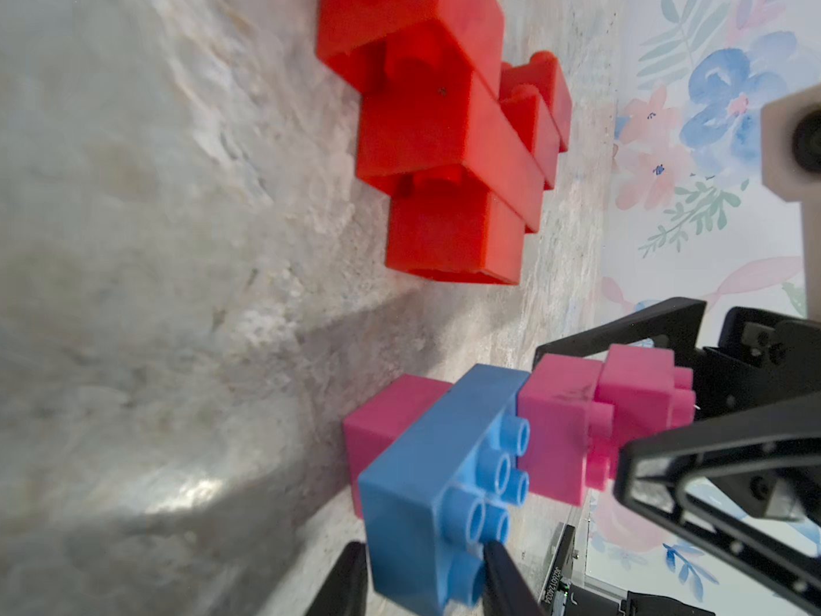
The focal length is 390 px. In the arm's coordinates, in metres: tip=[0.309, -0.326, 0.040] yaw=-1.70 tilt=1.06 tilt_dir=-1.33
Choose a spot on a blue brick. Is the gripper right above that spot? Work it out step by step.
Blue brick: pixel (439, 486)
Going straight down, the gripper lands at: (348, 521)
Error right in the picture ≈ -0.011 m (measured in the arm's xy plane; from this camera angle, the point appears right of the landing spot)
Error up in the picture ≈ 0.025 m
Picture right, in the arm's axes = (cos(yaw), sin(yaw)) = (cos(-1.70), sin(-1.70)) = (-0.129, -0.992)
Picture up, in the arm's axes = (-sin(yaw), cos(yaw)) = (0.992, -0.129)
Move = error right × picture right + error up × picture up = -0.011 × (-0.129, -0.992) + 0.025 × (0.992, -0.129) = (0.026, 0.008) m
Goal = tip + move = (0.309, -0.326) + (0.026, 0.008) = (0.335, -0.318) m
Length of the move = √(0.026² + 0.008²) = 0.027 m
Lined up (within 0.02 m)? 0.027 ≥ 0.02, so no
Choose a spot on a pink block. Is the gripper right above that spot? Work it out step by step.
Pink block: pixel (373, 426)
Going straight down, the gripper lands at: (348, 521)
Error right in the picture ≈ 0.000 m
Error up in the picture ≈ 0.027 m
Picture right, in the arm's axes = (cos(yaw), sin(yaw)) = (cos(-1.70), sin(-1.70)) = (-0.129, -0.992)
Picture up, in the arm's axes = (-sin(yaw), cos(yaw)) = (0.992, -0.129)
Move = error right × picture right + error up × picture up = 0.000 × (-0.129, -0.992) + 0.027 × (0.992, -0.129) = (0.027, -0.003) m
Goal = tip + move = (0.309, -0.326) + (0.027, -0.003) = (0.336, -0.329) m
Length of the move = √(0.027² + (-0.003)²) = 0.027 m
Lined up (within 0.02 m)? 0.027 ≥ 0.02, so no
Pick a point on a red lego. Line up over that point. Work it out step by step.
Red lego: pixel (540, 73)
Going straight down, the gripper lands at: (348, 521)
Error right in the picture ≈ 0.072 m
Error up in the picture ≈ 0.128 m
Picture right, in the arm's axes = (cos(yaw), sin(yaw)) = (cos(-1.70), sin(-1.70)) = (-0.129, -0.992)
Picture up, in the arm's axes = (-sin(yaw), cos(yaw)) = (0.992, -0.129)
Move = error right × picture right + error up × picture up = 0.072 × (-0.129, -0.992) + 0.128 × (0.992, -0.129) = (0.118, -0.088) m
Goal = tip + move = (0.309, -0.326) + (0.118, -0.088) = (0.427, -0.414) m
Length of the move = √(0.118² + (-0.088)²) = 0.147 m
Already lined up (within 0.02 m)? 0.147 ≥ 0.02, so no
